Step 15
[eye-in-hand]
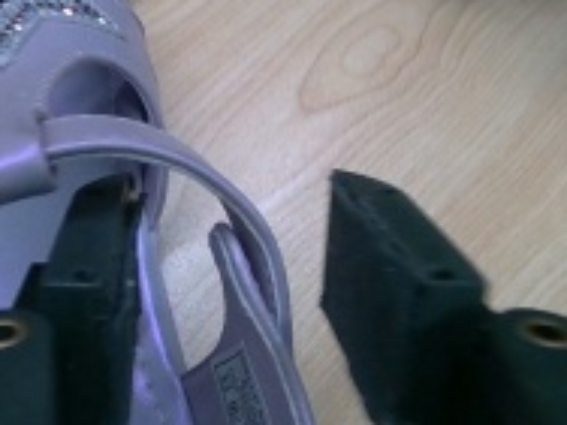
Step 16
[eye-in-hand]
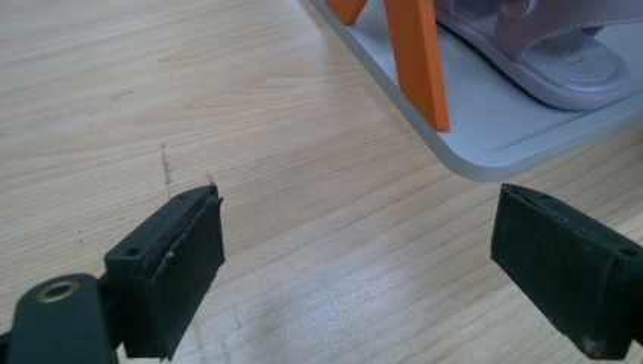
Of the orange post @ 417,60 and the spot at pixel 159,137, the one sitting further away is the spot at pixel 159,137.
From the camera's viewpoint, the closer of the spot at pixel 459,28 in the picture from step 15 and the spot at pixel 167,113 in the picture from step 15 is the spot at pixel 167,113 in the picture from step 15.
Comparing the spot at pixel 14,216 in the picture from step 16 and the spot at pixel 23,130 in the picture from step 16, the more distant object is the spot at pixel 23,130 in the picture from step 16.
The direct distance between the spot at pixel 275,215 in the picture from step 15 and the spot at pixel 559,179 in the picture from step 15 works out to 0.080 metres.
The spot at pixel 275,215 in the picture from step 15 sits 0.167 metres from the camera.
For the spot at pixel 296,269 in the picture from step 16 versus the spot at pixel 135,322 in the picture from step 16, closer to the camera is the spot at pixel 135,322 in the picture from step 16.
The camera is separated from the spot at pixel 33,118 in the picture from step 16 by 0.199 metres.
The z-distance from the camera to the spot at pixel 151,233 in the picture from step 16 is 0.070 metres.
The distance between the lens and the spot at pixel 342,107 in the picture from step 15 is 0.187 metres.
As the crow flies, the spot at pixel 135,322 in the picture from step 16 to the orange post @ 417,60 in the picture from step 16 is 0.154 metres.
